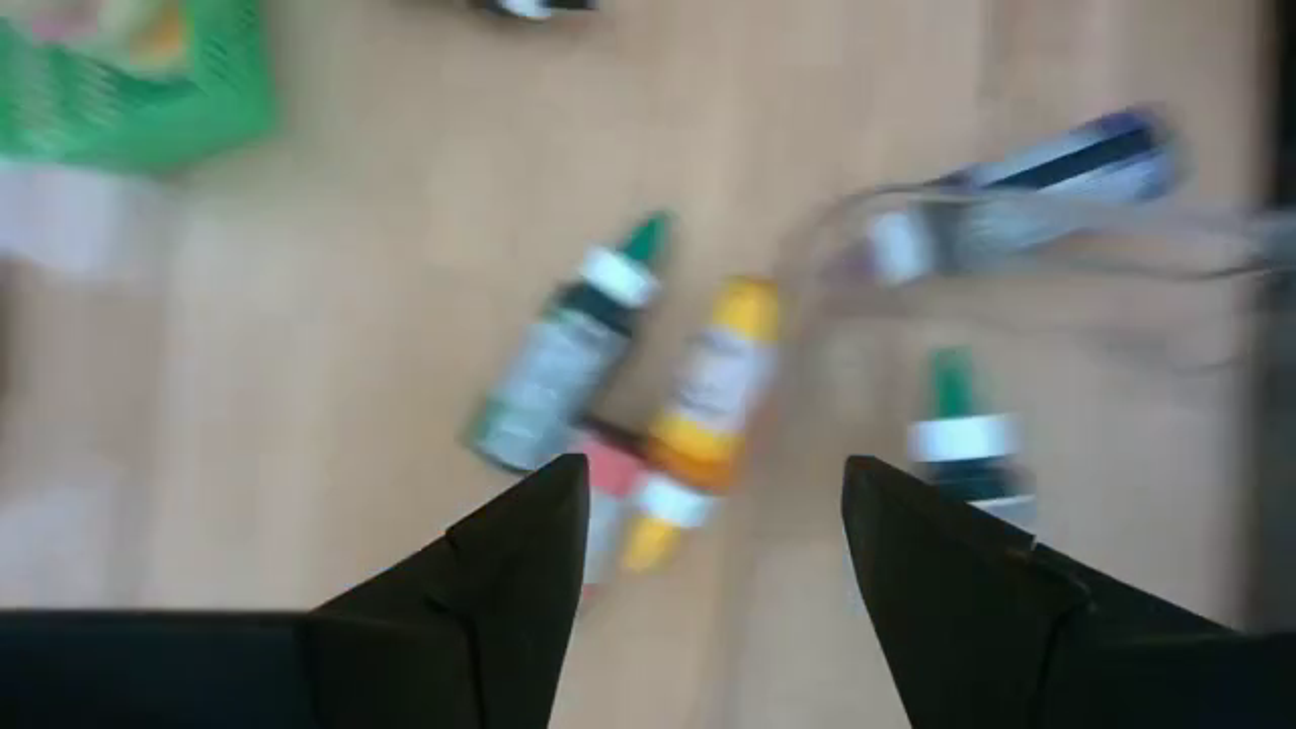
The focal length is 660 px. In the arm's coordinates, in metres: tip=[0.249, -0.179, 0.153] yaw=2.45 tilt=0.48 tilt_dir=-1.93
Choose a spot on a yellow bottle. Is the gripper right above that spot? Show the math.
Yellow bottle: pixel (695, 434)
Where the gripper would land: (748, 458)
Offset right in the image ≈ -0.018 m
Offset up in the image ≈ 0.010 m
Image right, in the arm's axes = (cos(yaw), sin(yaw)) = (cos(2.45), sin(2.45)) = (-0.770, 0.638)
Image up, in the arm's axes = (-sin(yaw), cos(yaw)) = (-0.638, -0.770)
Move = offset right × image right + offset up × image up = -0.018 × (-0.770, 0.638) + 0.010 × (-0.638, -0.770) = (0.007, -0.019) m
New position = tip + move = (0.249, -0.179) + (0.007, -0.019) = (0.256, -0.198) m
Length of the move = √(0.007² + (-0.019)²) = 0.02025 m
Lined up (within 0.02 m)? 0.02025 ≥ 0.02, so no
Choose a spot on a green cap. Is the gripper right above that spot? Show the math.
Green cap: pixel (644, 244)
Where the gripper would land: (748, 458)
Offset right in the image ≈ -0.039 m
Offset up in the image ≈ 0.086 m
Image right, in the arm's axes = (cos(yaw), sin(yaw)) = (cos(2.45), sin(2.45)) = (-0.770, 0.638)
Image up, in the arm's axes = (-sin(yaw), cos(yaw)) = (-0.638, -0.770)
Move = offset right × image right + offset up × image up = -0.039 × (-0.770, 0.638) + 0.086 × (-0.638, -0.770) = (-0.025, -0.091) m
New position = tip + move = (0.249, -0.179) + (-0.025, -0.091) = (0.224, -0.270) m
Length of the move = √((-0.025)² + (-0.091)²) = 0.094 m
Lined up (within 0.02 m)? 0.094 ≥ 0.02, so no
